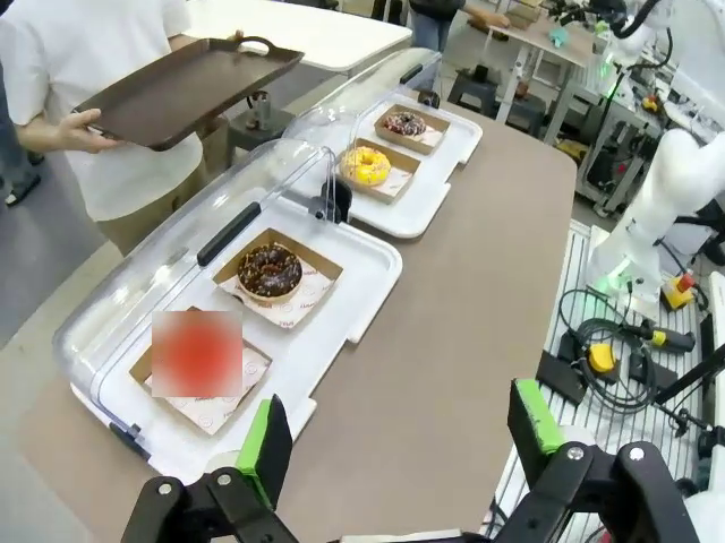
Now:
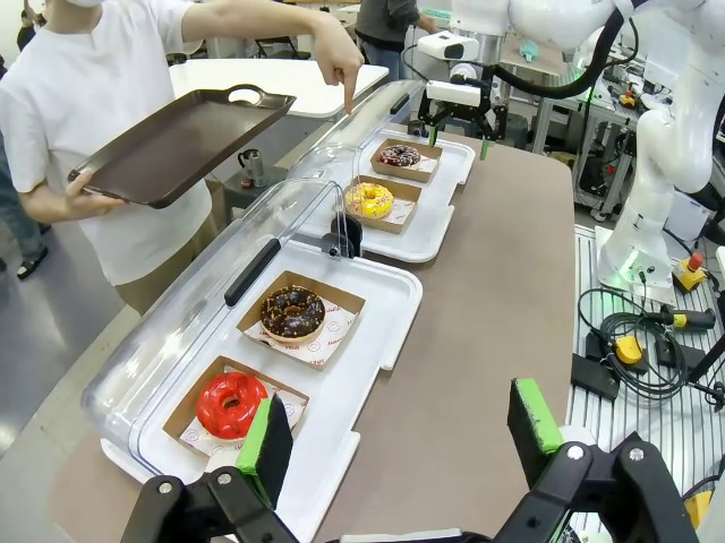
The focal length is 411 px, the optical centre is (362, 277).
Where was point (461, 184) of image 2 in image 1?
[462, 163]
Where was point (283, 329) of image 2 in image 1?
[258, 288]
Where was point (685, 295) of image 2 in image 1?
[670, 313]
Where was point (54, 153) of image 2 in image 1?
[55, 87]
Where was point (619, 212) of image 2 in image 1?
[621, 212]
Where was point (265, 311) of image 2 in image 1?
[243, 267]
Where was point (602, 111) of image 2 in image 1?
[622, 110]
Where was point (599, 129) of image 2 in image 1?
[617, 127]
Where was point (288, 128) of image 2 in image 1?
[303, 73]
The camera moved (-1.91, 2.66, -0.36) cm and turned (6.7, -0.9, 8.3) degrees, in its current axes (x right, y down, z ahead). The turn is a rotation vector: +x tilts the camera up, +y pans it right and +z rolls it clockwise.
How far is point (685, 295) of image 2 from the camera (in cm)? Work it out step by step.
Match in image 1: (670, 313)
Lens distortion: too large to triangulate
Depth by eye ≈ 83.0 cm
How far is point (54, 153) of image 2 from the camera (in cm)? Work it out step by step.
Match in image 1: (55, 87)
Lens distortion: too large to triangulate
Depth by eye ≈ 51.0 cm
